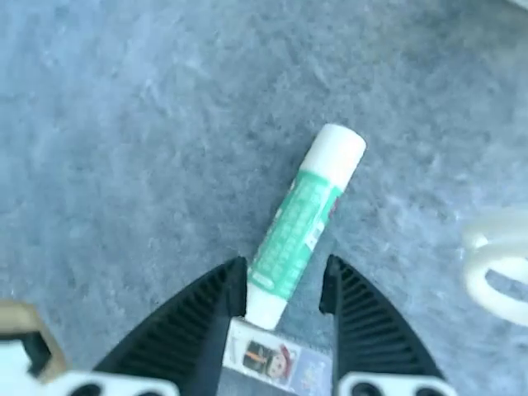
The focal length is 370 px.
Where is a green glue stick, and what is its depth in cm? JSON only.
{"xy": [305, 214], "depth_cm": 13.7}
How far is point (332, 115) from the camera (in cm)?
16.4
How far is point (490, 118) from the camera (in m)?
0.16
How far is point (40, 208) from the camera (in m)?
0.17
